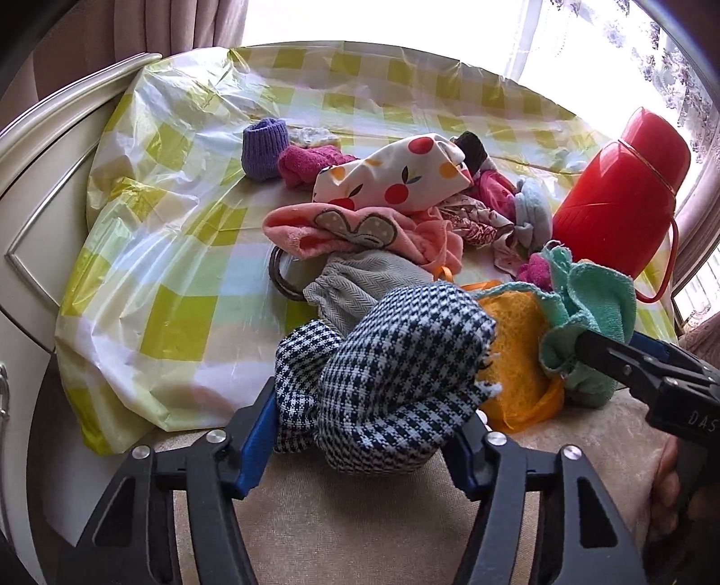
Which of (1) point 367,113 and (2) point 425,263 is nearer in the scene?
(2) point 425,263

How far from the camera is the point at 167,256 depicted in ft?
0.645

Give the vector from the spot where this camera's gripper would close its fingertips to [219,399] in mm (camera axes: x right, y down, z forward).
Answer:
(-83, 20, 19)

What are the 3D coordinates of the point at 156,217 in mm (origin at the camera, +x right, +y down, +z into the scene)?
(-189, -89, 204)

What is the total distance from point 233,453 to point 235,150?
0.376 metres

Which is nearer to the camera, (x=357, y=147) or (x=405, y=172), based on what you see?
(x=405, y=172)

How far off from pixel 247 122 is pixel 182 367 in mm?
372

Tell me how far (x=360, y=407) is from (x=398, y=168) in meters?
0.158

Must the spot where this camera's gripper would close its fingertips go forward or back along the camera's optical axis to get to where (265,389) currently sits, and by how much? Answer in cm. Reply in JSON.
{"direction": "back", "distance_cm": 2.1}

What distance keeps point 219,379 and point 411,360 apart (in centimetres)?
12.9

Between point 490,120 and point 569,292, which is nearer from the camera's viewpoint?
point 569,292

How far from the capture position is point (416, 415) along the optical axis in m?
0.083

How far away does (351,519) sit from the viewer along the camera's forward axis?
0.111 meters

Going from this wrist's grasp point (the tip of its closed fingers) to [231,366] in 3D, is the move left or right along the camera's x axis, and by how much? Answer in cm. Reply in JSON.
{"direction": "left", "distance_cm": 8.0}

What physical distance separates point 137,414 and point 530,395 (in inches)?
9.84

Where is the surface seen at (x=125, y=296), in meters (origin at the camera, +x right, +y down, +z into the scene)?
(-0.171, -0.010, 0.154)

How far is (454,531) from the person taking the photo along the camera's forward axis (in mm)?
103

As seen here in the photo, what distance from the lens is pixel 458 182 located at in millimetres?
165

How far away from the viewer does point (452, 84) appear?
41.5 cm

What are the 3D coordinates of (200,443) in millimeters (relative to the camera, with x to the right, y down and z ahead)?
(-48, 42, 69)

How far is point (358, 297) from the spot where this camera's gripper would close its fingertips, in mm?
50

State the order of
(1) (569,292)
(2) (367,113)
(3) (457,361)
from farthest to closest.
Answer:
(2) (367,113), (1) (569,292), (3) (457,361)

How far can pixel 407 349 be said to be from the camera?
8.3 centimetres

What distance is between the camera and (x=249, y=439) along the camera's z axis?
7.7cm

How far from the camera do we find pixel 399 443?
0.260 ft

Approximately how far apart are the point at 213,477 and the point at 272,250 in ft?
0.643

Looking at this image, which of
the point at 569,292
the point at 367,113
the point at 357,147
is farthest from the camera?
the point at 367,113
